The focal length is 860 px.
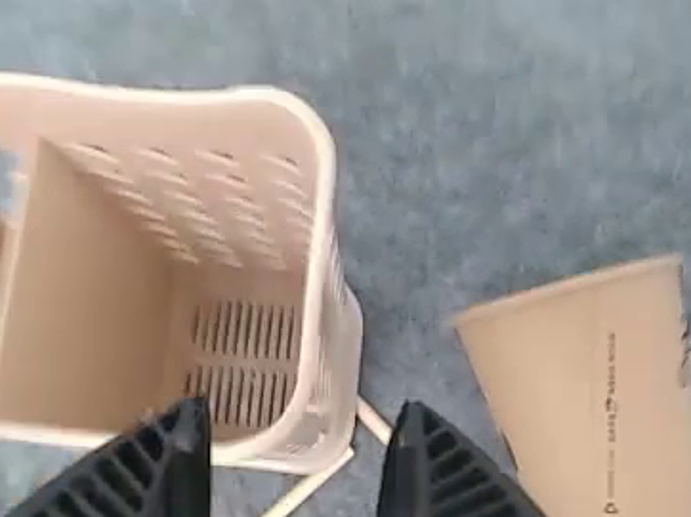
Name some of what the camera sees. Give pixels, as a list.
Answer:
- basket (94,262)

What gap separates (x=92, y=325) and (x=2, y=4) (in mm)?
192

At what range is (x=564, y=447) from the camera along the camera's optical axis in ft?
0.857

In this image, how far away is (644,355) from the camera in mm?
255

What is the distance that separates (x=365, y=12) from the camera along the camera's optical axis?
0.353 m

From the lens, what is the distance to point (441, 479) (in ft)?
0.383

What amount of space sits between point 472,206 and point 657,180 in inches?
2.58

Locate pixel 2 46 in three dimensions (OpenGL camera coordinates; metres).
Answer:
(-0.147, 0.092, -0.364)

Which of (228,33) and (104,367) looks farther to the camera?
(228,33)

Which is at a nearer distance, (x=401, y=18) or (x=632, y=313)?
(x=632, y=313)

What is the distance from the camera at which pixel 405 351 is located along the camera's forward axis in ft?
1.053

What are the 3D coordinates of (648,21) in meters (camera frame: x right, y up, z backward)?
(0.112, 0.088, -0.344)

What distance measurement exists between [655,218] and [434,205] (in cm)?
7.8

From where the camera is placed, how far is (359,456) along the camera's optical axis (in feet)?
1.029

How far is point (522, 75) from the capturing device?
0.343 metres

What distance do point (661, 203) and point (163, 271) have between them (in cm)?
18.2

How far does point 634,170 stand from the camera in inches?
13.07
